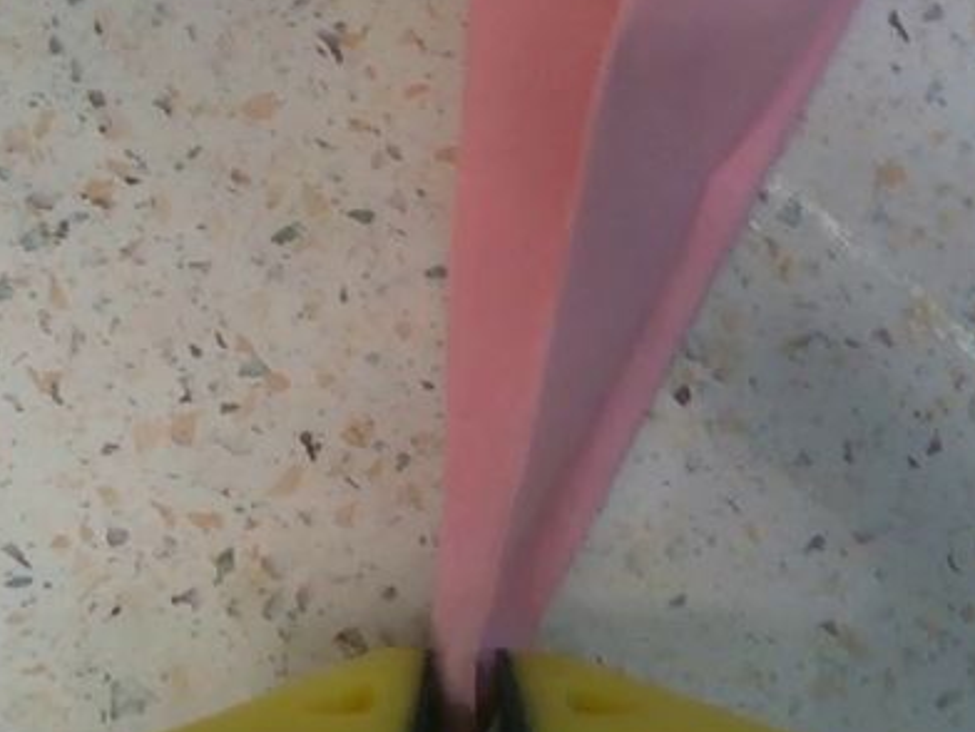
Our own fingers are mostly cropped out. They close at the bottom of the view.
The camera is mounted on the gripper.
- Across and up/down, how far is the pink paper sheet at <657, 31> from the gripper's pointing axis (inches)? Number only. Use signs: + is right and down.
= [0.9, -2.1]
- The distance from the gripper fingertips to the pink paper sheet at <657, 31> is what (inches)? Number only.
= 3.0
